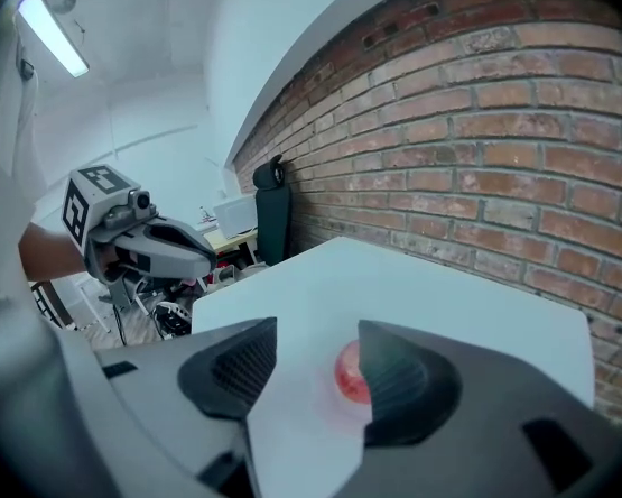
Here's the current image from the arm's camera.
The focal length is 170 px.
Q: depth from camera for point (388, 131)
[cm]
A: ~36.3 centimetres
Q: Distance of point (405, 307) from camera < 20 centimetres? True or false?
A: false
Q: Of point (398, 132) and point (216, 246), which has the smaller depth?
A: point (398, 132)
